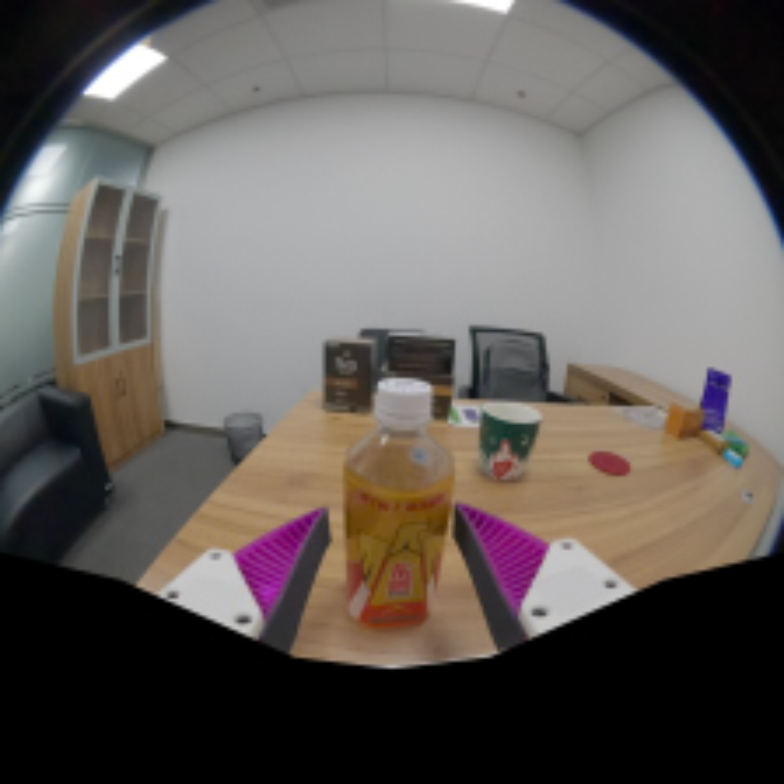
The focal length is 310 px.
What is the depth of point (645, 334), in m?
1.256
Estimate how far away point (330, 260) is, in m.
1.660
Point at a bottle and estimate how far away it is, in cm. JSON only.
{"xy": [400, 512], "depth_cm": 14.7}
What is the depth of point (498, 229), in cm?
159.2
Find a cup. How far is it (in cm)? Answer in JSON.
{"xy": [509, 442], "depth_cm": 37.5}
